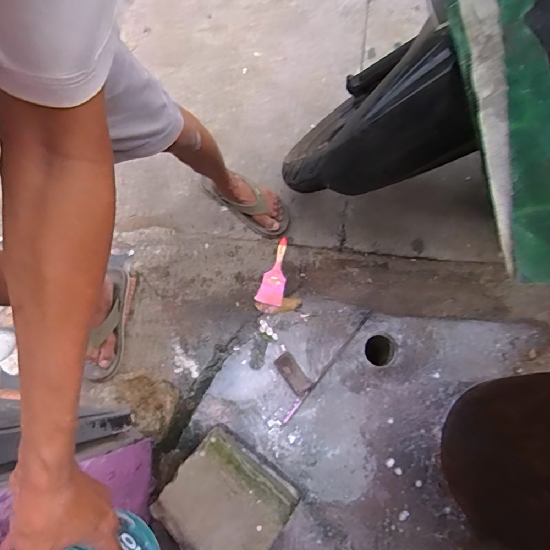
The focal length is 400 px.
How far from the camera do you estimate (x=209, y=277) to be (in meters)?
1.084

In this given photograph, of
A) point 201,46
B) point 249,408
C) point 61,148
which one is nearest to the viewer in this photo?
point 61,148

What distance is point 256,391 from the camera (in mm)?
1043

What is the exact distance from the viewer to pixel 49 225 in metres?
0.248

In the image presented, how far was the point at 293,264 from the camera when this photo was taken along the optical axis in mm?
1100

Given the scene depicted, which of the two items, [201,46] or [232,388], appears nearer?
[232,388]

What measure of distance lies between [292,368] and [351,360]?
16.5cm

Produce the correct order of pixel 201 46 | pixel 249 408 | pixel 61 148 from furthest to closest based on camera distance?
pixel 201 46 > pixel 249 408 > pixel 61 148

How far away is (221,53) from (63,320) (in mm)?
1231

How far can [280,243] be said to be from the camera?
1084mm

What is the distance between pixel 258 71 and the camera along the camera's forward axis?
48.88 inches

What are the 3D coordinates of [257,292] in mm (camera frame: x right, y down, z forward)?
(-48, 47, 1076)

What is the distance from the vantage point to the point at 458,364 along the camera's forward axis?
41.68 inches

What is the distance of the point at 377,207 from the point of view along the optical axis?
3.775 ft

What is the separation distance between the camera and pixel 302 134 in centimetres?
113.5

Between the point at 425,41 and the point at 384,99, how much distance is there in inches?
3.64

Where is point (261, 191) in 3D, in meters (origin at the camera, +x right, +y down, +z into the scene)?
(-0.037, -0.229, 1.101)

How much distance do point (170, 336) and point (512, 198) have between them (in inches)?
32.70

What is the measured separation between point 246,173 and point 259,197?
8.8 centimetres

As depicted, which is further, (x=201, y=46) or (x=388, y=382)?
(x=201, y=46)

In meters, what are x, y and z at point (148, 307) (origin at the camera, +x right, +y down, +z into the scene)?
(-0.327, 0.085, 1.039)

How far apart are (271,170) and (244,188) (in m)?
0.127

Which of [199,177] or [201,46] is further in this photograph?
[201,46]
